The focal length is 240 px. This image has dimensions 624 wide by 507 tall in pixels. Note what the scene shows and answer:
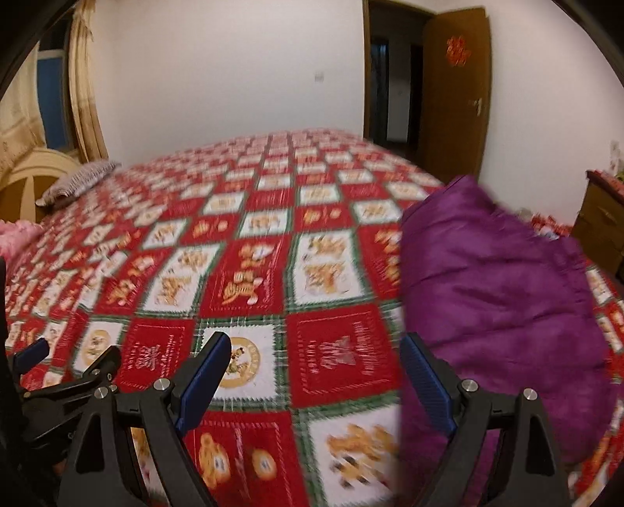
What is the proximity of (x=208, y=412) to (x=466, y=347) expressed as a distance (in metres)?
0.206

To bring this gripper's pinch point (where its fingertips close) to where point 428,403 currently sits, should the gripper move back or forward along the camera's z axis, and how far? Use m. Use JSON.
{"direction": "back", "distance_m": 0.044}

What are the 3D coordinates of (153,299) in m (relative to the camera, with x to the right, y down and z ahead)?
(-0.209, 0.038, 0.261)

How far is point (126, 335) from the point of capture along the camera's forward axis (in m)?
0.214

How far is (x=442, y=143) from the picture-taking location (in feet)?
6.616

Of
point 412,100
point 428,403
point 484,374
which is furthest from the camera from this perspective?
point 412,100

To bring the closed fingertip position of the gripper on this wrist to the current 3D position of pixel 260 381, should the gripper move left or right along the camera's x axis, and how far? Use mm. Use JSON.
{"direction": "left", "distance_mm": 48}

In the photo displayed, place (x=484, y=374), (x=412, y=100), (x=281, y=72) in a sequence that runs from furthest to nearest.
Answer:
(x=412, y=100), (x=281, y=72), (x=484, y=374)

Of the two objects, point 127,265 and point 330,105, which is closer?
point 127,265

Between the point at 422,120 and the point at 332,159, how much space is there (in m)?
2.387

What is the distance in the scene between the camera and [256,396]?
17.8 centimetres

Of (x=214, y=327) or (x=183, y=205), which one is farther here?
(x=183, y=205)

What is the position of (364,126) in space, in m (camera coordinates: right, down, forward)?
(0.474, -1.389, 2.014)

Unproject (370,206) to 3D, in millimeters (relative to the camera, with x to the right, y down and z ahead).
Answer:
(101, -116, 424)

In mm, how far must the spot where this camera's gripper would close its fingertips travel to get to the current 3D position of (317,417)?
87

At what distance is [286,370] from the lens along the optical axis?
19.7 cm

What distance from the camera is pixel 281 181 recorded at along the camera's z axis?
0.533 m

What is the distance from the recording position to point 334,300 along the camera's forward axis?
10.17 inches

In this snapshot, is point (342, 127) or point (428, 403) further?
point (342, 127)

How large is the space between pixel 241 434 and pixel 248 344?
88 millimetres

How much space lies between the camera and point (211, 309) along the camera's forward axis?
0.821 feet

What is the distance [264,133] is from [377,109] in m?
1.950

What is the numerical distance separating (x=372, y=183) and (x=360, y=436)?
0.496m

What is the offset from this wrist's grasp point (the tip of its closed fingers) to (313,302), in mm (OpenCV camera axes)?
(-3, -1, 127)

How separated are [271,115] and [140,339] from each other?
7.085 feet

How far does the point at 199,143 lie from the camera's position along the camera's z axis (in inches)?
70.85

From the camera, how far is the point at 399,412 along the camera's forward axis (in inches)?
6.35
